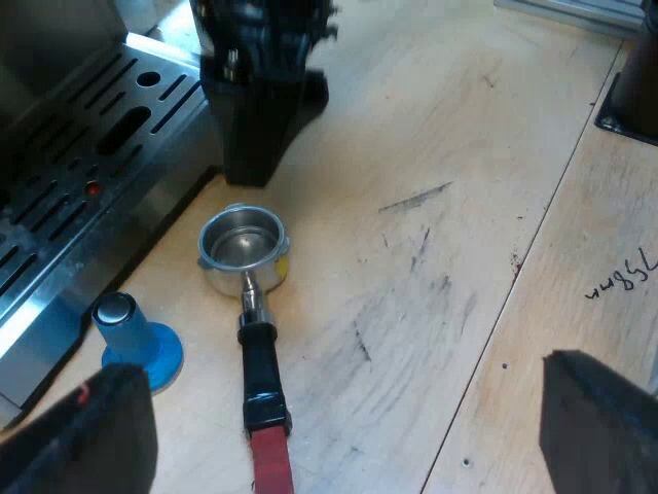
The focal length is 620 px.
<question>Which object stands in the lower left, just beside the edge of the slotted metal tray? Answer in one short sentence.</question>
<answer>It is a small blue tamper-like object with a round base and a shiny top.</answer>
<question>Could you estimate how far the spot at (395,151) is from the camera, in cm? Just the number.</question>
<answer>52.9</answer>
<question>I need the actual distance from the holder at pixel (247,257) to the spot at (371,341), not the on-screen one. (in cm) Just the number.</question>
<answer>10.6</answer>
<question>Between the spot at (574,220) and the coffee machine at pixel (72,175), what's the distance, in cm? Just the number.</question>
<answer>37.0</answer>
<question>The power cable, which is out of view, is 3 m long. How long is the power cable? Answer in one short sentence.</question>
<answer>The power cable is 3 m long.</answer>
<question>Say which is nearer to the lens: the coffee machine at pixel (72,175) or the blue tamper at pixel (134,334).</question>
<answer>blue tamper</answer>
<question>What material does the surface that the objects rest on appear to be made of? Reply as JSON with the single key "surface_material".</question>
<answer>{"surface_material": "wood"}</answer>
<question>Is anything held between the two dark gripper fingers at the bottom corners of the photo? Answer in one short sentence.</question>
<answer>No, the gripper fingers are open and holding nothing.</answer>
